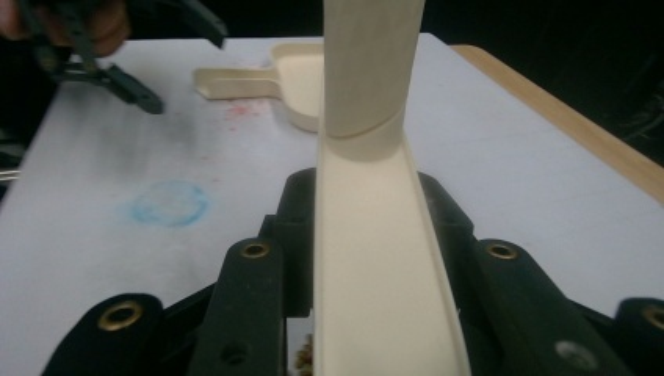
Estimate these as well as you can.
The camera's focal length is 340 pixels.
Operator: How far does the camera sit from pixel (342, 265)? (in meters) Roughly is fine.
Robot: Approx. 0.07m.
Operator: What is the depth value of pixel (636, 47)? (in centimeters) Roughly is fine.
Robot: Approx. 118cm.
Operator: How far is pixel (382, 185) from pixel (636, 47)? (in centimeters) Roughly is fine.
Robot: Approx. 159cm.
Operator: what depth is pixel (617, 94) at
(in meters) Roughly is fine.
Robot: Approx. 1.31m.
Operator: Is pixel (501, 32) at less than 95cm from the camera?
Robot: No.
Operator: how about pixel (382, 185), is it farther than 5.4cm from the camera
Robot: Yes.
